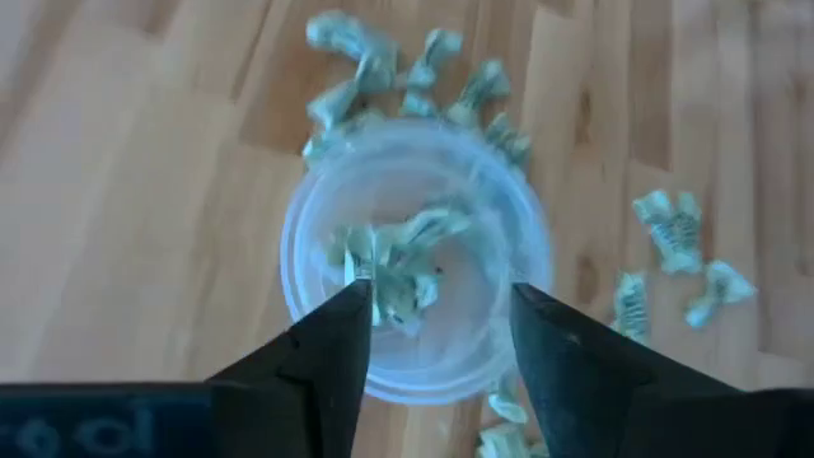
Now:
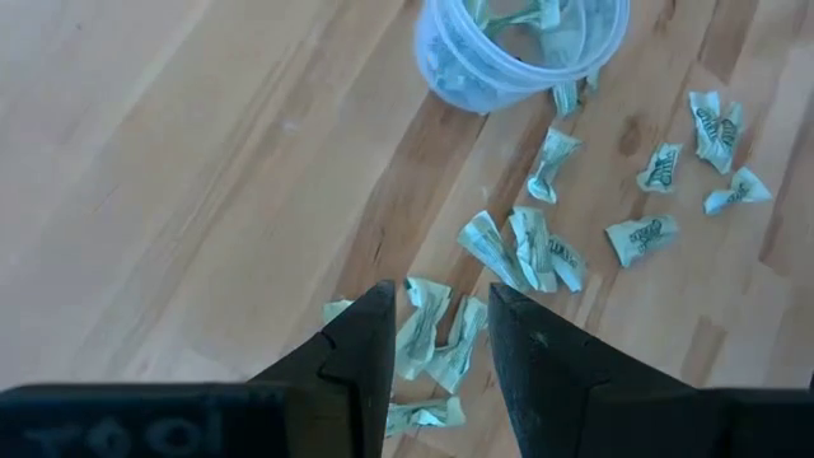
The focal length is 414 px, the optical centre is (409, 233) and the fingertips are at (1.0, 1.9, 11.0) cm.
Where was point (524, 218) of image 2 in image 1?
[496, 447]
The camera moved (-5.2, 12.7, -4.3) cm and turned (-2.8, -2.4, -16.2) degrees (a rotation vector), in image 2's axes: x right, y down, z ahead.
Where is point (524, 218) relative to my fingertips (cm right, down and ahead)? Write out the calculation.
In image 1: (496, 447)
Lens distortion: small
With the camera's turn undone = (496, 447) rotated by (2.8, 2.4, 16.2) degrees = (452, 441)
Parallax in y = 441 - 218 = 223 px
Pixels from centre = 441 - 233 = 208 px
Depth = (focal length · move down - pixels from centre · move ahead) / parallax = (414 · 12.7 - 208 · (-4.3)) / 223 = (5257.8 - (-894.4)) / 223 = 6152.2 / 223 = 27.6 cm
Right of the camera = (x - centre x) · depth / focal length = (524 - 409) · 27.6 / 414 = 7.7 cm
Down from the camera = (y - centre y) · depth / focal length = (218 - 233) · 27.6 / 414 = -1.0 cm
From the fingertips = (right, down, depth) - fingertips = (7.7, -1.0, 27.6) - (1.0, 1.9, 11.0) = (6.7, -2.9, 16.6) cm
If I closed now, would that point be between the fingertips? no
